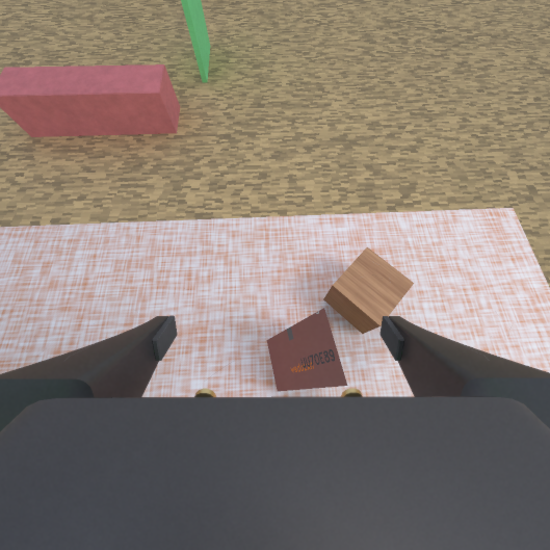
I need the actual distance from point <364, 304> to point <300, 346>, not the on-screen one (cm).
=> 7.3 cm
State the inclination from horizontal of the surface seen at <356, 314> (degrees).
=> 90°
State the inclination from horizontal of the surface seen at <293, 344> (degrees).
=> 68°
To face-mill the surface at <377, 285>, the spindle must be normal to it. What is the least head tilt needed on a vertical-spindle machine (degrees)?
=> 0°
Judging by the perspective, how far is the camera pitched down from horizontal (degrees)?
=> 71°
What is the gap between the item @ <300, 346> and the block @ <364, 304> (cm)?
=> 3.8 cm
